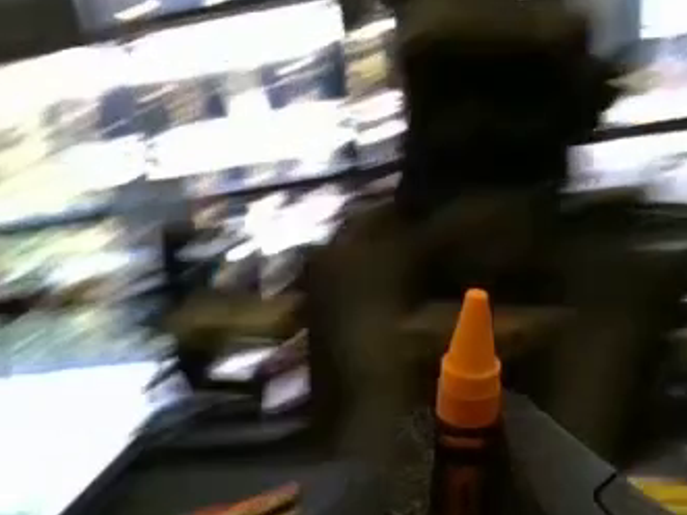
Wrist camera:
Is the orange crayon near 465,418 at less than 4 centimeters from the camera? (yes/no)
No
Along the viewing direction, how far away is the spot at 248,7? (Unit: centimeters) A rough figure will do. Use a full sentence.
The distance from the camera to the spot at 248,7 is 313 centimeters.
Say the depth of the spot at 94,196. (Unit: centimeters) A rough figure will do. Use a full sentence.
Along the camera's viewing axis, the spot at 94,196 is 332 centimeters out.
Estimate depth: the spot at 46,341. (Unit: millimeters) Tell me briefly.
The spot at 46,341 is at a depth of 3466 millimeters.
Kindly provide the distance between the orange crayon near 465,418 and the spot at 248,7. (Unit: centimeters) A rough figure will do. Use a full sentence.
A string stretched from the orange crayon near 465,418 to the spot at 248,7 would measure 328 centimeters.
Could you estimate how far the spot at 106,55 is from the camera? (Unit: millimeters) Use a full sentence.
Relative to the camera, the spot at 106,55 sits at a depth of 3207 millimeters.
